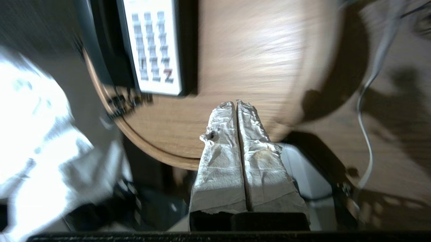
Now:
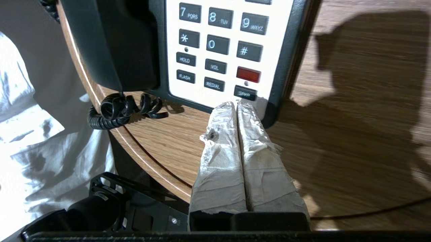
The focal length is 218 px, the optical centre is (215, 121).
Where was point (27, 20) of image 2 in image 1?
[70, 72]
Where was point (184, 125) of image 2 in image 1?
[154, 109]
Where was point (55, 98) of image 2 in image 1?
[86, 124]
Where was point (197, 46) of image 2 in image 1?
[145, 62]
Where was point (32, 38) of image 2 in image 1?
[73, 83]
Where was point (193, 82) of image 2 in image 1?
[148, 79]
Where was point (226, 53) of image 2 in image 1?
[155, 62]
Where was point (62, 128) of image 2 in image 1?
[92, 146]
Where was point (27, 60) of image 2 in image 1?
[69, 97]
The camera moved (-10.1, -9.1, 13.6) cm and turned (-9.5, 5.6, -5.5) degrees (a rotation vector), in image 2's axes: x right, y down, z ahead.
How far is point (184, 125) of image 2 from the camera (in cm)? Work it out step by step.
In image 1: (154, 109)
Lens distortion: small
Corrected for the turn = (154, 109) rotated by (9.5, -5.6, 5.5) degrees = (132, 64)
Disparity in y = 64 - 125 = -61 px
Pixels from centre = 64 - 121 = -57 px
Depth = (focal length * move down - pixels from centre * move ahead) / disparity = (218 * (-9.1) - (-57) * 13.6) / (-61) = (-1983.8 - (-775.2)) / (-61) = -1208.6 / (-61) = 19.8 cm
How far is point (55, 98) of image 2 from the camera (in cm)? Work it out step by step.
In image 1: (86, 124)
Lens distortion: small
Corrected for the turn = (86, 124) rotated by (9.5, -5.6, 5.5) degrees = (55, 72)
Disparity in y = 72 - 98 = -26 px
Pixels from centre = 72 - 121 = -49 px
Depth = (focal length * move down - pixels from centre * move ahead) / disparity = (218 * (-9.1) - (-49) * 13.6) / (-26) = (-1983.8 - (-666.4)) / (-26) = -1317.4 / (-26) = 50.7 cm
